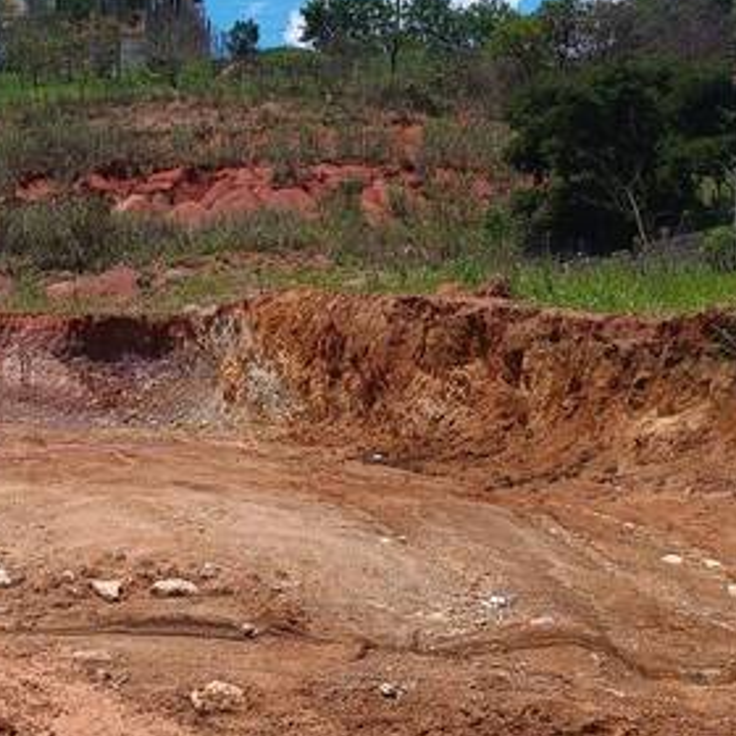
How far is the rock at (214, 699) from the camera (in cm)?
746.9
